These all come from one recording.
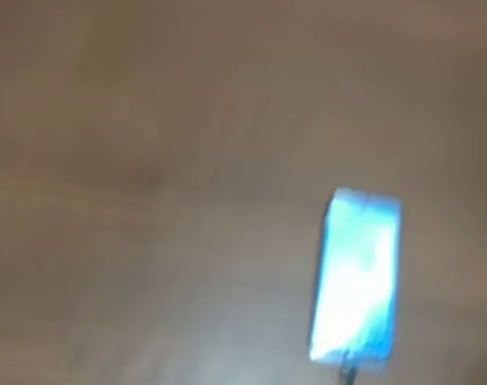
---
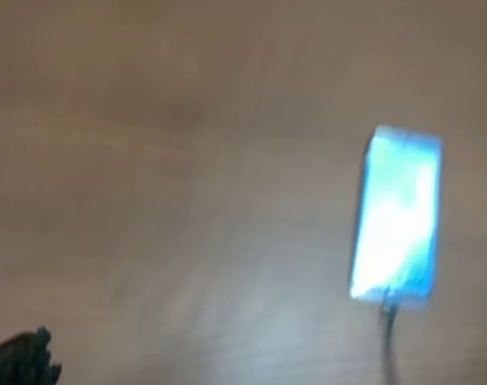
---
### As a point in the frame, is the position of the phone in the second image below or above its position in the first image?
above

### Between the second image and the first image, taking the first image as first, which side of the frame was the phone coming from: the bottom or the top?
the bottom

